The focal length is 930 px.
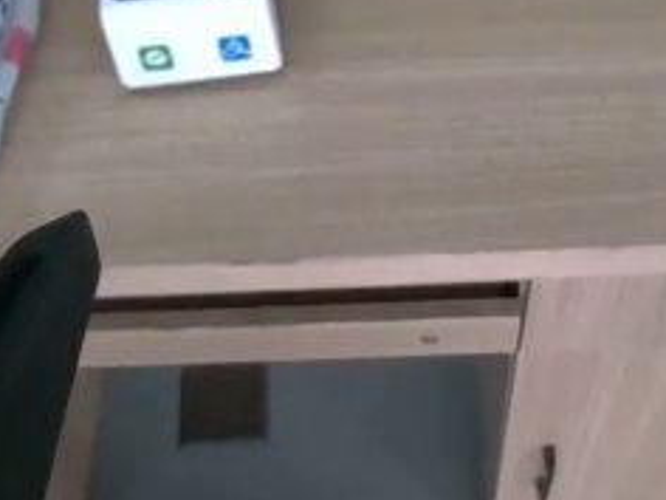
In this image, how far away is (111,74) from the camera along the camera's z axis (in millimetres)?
554

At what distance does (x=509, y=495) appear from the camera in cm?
84.8

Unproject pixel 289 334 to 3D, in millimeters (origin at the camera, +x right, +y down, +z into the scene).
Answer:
(-26, 52, 563)

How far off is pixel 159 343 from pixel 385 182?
0.183 m

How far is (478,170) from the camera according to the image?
487mm

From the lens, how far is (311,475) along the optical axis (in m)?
1.141

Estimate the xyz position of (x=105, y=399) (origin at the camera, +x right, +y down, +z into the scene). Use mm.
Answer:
(-298, 197, 1223)

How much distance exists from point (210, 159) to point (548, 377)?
0.912ft

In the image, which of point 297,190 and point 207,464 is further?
point 207,464

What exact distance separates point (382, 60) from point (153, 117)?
13.4cm

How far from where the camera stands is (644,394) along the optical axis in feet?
2.121

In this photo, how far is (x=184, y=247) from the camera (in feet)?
1.568

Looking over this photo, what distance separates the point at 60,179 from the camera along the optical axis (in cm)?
51.3

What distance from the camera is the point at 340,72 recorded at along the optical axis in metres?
0.535

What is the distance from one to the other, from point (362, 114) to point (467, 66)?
0.223 ft

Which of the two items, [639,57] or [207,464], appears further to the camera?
[207,464]

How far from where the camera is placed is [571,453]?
74.4 cm

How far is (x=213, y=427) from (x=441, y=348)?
67.3cm

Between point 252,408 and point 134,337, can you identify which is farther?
point 252,408

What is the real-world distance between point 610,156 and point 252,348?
0.246 meters

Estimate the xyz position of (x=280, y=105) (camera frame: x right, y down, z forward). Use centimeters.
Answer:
(-2.9, -8.1, 52.5)
